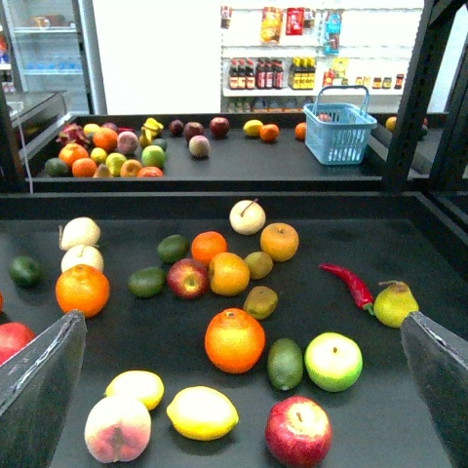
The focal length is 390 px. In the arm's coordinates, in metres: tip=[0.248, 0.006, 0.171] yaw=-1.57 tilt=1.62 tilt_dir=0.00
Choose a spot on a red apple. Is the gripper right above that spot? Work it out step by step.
Red apple: pixel (297, 430)
Where the gripper would land: below the picture
Offset right in the picture ≈ 0.089 m
Offset up in the picture ≈ 0.231 m
Picture right, in the arm's axes = (cos(yaw), sin(yaw)) = (cos(-1.57), sin(-1.57)) = (0.001, -1.000)
Picture up, in the arm's axes = (-sin(yaw), cos(yaw)) = (1.000, 0.001)
Move = offset right × picture right + offset up × picture up = 0.089 × (0.001, -1.000) + 0.231 × (1.000, 0.001) = (0.231, -0.089) m
New position = tip + move = (0.248, 0.006) + (0.231, -0.089) = (0.479, -0.083) m
Distance to move = √(0.231² + (-0.089)²) = 0.248 m
Lined up (within 0.02 m)? 0.248 ≥ 0.02, so no
